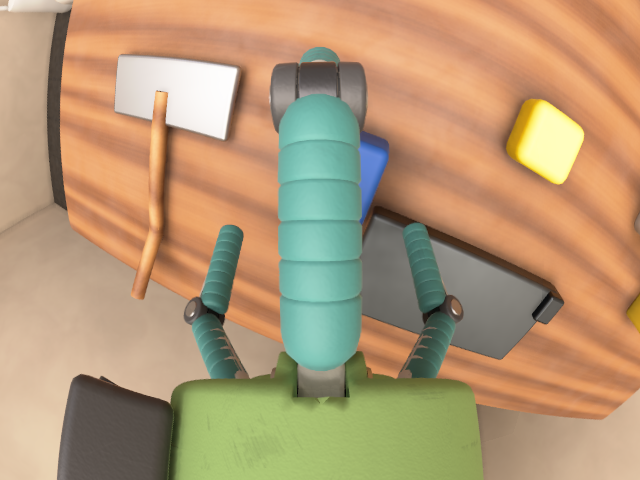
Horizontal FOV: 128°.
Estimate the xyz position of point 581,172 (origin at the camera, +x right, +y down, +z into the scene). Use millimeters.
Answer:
(198, -51, 148)

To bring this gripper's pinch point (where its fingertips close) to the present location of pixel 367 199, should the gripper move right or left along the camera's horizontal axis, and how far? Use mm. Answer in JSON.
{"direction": "right", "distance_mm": 25}

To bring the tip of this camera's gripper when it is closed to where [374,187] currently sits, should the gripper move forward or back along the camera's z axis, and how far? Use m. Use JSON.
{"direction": "forward", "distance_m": 0.019}

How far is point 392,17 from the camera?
141mm

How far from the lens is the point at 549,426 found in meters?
0.752

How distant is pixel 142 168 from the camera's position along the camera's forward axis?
23.9 centimetres

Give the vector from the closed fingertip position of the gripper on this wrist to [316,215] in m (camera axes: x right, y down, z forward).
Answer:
(-0.002, 0.021, -0.090)

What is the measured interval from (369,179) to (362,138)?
2.4 centimetres

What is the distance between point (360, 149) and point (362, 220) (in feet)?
0.134

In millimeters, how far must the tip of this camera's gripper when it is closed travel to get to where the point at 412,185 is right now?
89

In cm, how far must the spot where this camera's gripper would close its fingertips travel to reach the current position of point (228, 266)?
5.9

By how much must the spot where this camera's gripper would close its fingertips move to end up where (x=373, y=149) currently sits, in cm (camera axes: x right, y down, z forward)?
(2.6, -2.2, 0.9)

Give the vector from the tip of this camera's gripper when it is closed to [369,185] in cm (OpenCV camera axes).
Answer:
(2.5, -0.5, 1.8)

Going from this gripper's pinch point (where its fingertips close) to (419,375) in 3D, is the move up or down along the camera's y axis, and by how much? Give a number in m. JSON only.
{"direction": "down", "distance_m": 0.072}

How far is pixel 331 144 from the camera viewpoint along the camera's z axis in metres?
0.040

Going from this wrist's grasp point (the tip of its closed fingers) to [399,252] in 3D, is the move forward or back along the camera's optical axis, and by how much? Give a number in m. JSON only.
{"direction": "forward", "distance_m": 0.067}

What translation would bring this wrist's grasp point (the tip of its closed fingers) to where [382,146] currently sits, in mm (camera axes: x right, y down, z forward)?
(33, -26, 15)

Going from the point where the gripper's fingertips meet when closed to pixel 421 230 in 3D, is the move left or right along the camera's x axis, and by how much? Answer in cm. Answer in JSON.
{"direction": "right", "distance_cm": 5.2}

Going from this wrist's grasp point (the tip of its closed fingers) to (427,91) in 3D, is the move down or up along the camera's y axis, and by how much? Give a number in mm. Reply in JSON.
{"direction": "up", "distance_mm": 72}
